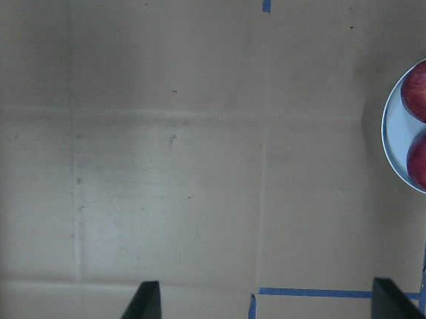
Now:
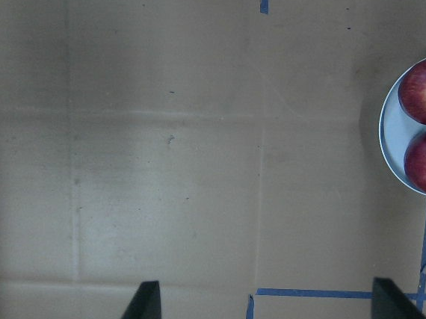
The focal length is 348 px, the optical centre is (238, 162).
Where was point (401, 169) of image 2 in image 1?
[404, 168]
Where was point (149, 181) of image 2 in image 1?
[151, 181]
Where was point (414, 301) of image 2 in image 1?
[416, 301]
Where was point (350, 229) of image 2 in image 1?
[353, 229]
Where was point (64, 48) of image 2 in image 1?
[66, 47]
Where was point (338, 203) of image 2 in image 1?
[341, 203]
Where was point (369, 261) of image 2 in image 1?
[371, 260]
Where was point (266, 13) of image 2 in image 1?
[268, 11]
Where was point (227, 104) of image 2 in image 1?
[229, 104]
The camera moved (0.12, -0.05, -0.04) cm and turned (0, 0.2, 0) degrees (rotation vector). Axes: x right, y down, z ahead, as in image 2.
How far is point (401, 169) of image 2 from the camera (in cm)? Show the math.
Match in image 1: (404, 168)
Lens distortion: small
Corrected for the turn = (404, 168) rotated by (0, -0.2, 0) degrees = (403, 168)
Shift in x = 403 - 401 = 2 px, too small to triangulate
Estimated depth ≈ 44.9 cm
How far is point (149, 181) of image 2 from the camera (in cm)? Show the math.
Match in image 1: (151, 181)
Lens distortion: small
Corrected for the turn = (151, 181) rotated by (0, -0.2, 0) degrees = (150, 181)
Shift in x = 150 - 149 = 1 px, too small to triangulate
Estimated depth ≈ 46.4 cm
